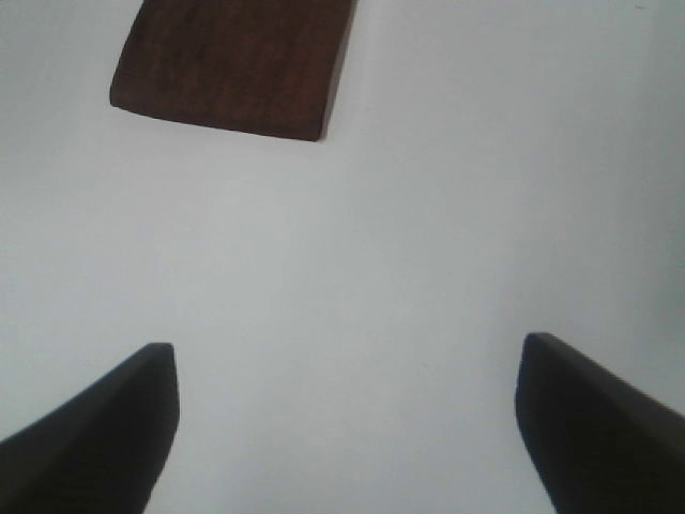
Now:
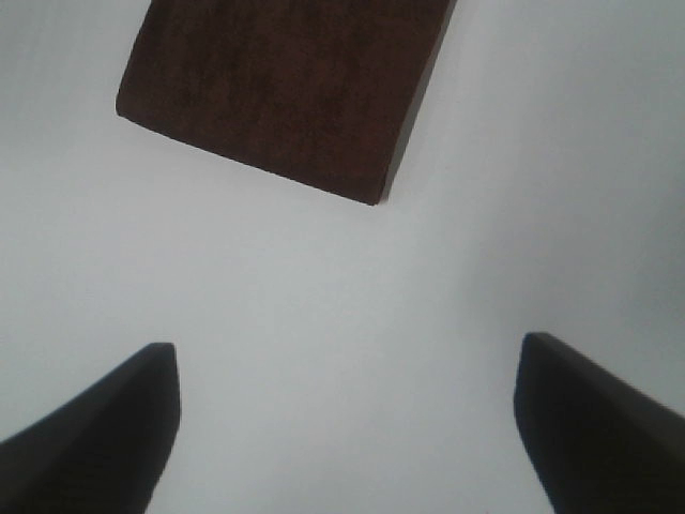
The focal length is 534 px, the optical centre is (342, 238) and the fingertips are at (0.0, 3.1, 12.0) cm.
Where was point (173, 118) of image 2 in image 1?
[156, 101]
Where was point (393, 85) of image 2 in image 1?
[321, 52]
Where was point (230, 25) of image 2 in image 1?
[197, 27]
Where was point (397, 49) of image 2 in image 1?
[322, 28]
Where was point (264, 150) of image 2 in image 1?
[229, 114]
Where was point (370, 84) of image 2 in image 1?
[305, 53]
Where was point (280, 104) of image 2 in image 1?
[239, 78]
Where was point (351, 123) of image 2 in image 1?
[293, 83]
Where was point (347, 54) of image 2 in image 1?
[286, 35]
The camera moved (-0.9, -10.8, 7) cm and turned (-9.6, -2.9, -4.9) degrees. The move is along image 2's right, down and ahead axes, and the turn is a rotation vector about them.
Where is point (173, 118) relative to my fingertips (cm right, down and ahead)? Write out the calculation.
In image 1: (156, 101)
Lens distortion: small
Corrected for the turn = (156, 101) rotated by (9.6, 2.9, 4.9) degrees = (192, -12)
Disparity in y = -12 - 118 = -130 px
Pixels from centre = -12 - 238 = -250 px
Depth = (focal length * move down - pixels from centre * move ahead) / disparity = (534 * (-10.8) - (-250) * 7) / (-130) = (-5767.2 - (-1750)) / (-130) = -4017.2 / (-130) = 30.9 cm
Right of the camera = (x - centre x) * depth / focal length = (173 - 342) * 30.9 / 534 = -9.8 cm
Down from the camera = (y - centre y) * depth / focal length = (118 - 238) * 30.9 / 534 = -6.9 cm
From the fingertips = (right, down, depth) - fingertips = (-9.8, -6.9, 30.9) - (0.0, 3.1, 12.0) = (-9.8, -10.0, 18.9) cm
Between the fingers? no
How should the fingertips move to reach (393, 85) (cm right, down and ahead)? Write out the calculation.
In image 1: (321, 52)
Lens distortion: small
Corrected for the turn = (321, 52) rotated by (9.6, 2.9, 4.9) degrees = (369, -56)
Disparity in y = -56 - 85 = -141 px
Pixels from centre = -56 - 238 = -294 px
Depth = (focal length * move down - pixels from centre * move ahead) / disparity = (534 * (-10.8) - (-294) * 7) / (-141) = (-5767.2 - (-2058)) / (-141) = -3709.2 / (-141) = 26.3 cm
Right of the camera = (x - centre x) * depth / focal length = (393 - 342) * 26.3 / 534 = 2.5 cm
Down from the camera = (y - centre y) * depth / focal length = (85 - 238) * 26.3 / 534 = -7.5 cm
From the fingertips = (right, down, depth) - fingertips = (2.5, -7.5, 26.3) - (0.0, 3.1, 12.0) = (2.5, -10.6, 14.3) cm
Between the fingers? no
